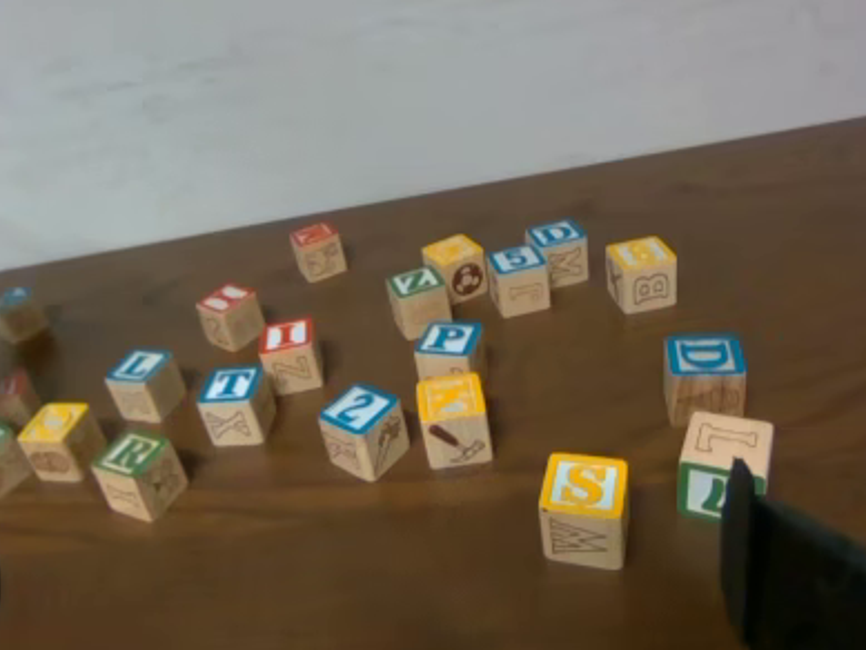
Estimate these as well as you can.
Q1. Check the distance from my fingertips to the cube at [724, 439].
[A] 9 in [B] 5 in [C] 16 in
A1. [A]

Q2. From the wrist camera view, how far is the block at [586, 479] from the fingertips?
[A] 8 in [B] 5 in [C] 14 in [D] 3 in
A2. [A]

